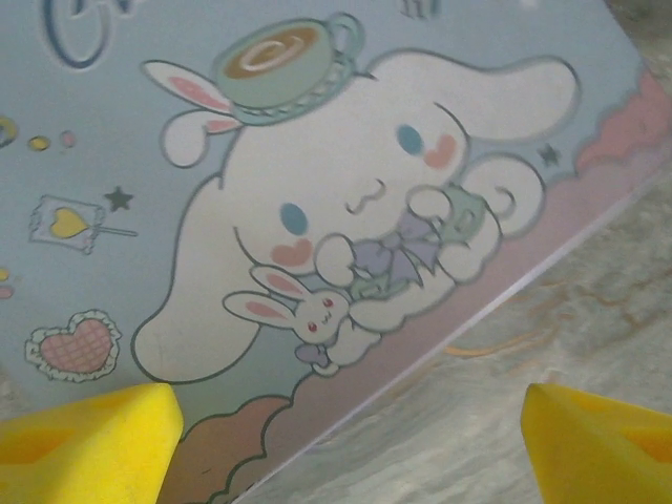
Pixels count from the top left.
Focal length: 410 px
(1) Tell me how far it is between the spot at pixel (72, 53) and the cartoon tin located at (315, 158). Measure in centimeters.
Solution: Roughly 6.0 cm.
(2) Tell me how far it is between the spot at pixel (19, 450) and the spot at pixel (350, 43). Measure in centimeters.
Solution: Roughly 10.7 cm.
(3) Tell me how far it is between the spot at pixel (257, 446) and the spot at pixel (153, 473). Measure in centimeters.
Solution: Roughly 2.3 cm.
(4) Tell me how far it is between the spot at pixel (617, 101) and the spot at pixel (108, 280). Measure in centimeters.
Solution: Roughly 13.4 cm.
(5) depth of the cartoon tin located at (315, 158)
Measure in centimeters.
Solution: Around 9.9 cm.
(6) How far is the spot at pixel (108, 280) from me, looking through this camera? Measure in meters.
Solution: Depth: 0.094 m.
